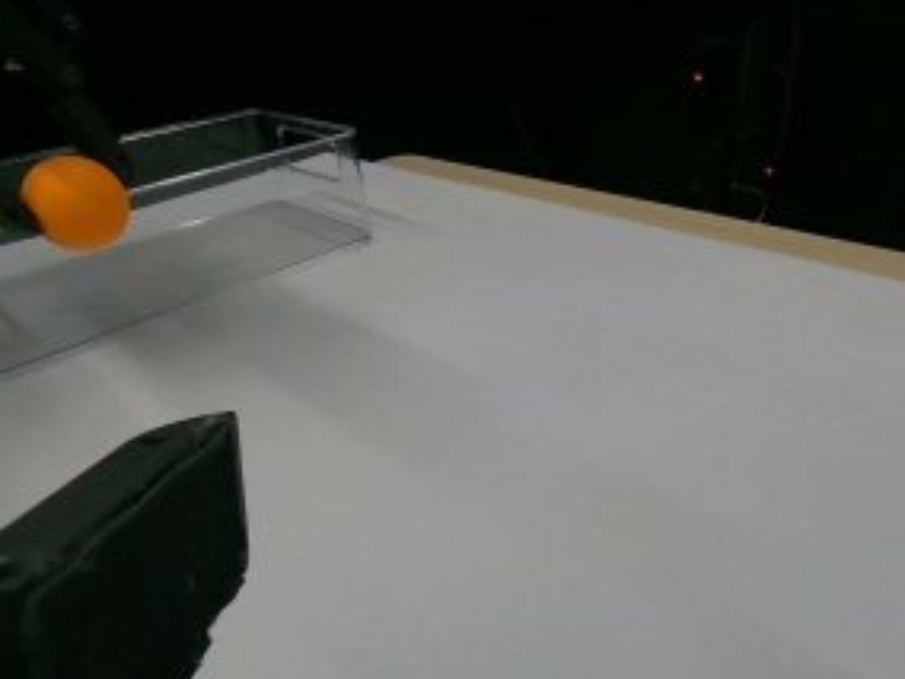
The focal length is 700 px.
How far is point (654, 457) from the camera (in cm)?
27.3
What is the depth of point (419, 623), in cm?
21.5
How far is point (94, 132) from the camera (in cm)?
30.4
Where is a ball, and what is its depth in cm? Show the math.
Position in the image: (78, 202)
Edges: (43, 235), (109, 169)
Apparent size = sqrt((109 - 43)**2 + (235 - 169)**2) = 93 px
Physical size ~ 3.9 cm
Depth = focal length * physical size / apparent size = 700 * 3.9 / 93 = 29.4 cm
